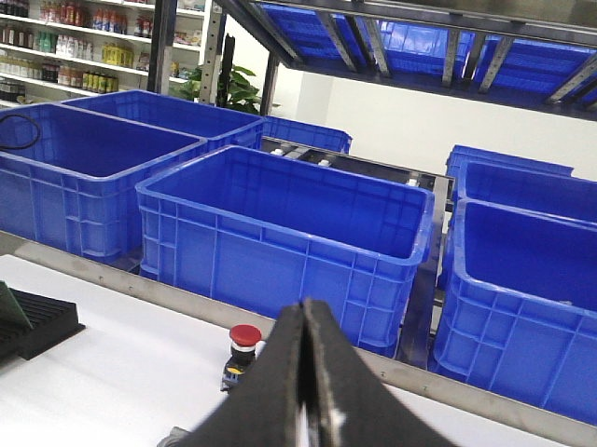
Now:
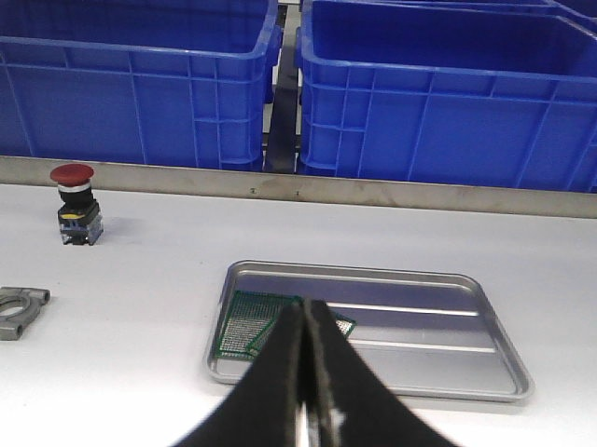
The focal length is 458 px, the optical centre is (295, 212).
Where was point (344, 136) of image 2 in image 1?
[482, 348]
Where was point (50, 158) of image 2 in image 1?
[224, 303]
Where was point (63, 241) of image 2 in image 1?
[221, 388]
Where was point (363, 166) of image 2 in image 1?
[496, 380]
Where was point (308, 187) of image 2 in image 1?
[436, 386]
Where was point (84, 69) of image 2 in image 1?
[271, 244]
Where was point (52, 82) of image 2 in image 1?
[245, 248]
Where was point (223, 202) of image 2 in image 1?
hidden
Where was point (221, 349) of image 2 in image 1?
out of view
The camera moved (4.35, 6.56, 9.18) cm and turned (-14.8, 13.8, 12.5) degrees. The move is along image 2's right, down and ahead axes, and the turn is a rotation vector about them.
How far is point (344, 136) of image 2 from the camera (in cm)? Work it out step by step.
Same point in image 1: (482, 348)
Lens distortion: small
Without the rotation = (482, 348) rotated by (14.8, -13.8, -12.5) degrees = (369, 194)
Shift in y = 194 - 136 = 58 px
Pixels from centre = 194 - 212 = -18 px
Depth = (focal length × move down - pixels from centre × move ahead) / shift = (458 × 6.56 - (-18) × 9.18) / 58 = (3004.48 - (-165.24)) / 58 = 3169.72 / 58 = 54.7 cm
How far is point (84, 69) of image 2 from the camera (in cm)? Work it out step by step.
Same point in image 1: (271, 244)
Lens distortion: small
Without the rotation = (271, 244) rotated by (14.8, -13.8, -12.5) degrees = (151, 141)
Shift in y = 141 - 69 = 72 px
Pixels from centre = 141 - 212 = -71 px
Depth = (focal length × move down - pixels from centre × move ahead) / shift = (458 × 6.56 - (-71) × 9.18) / 72 = (3004.48 - (-651.78)) / 72 = 3656.26 / 72 = 50.8 cm
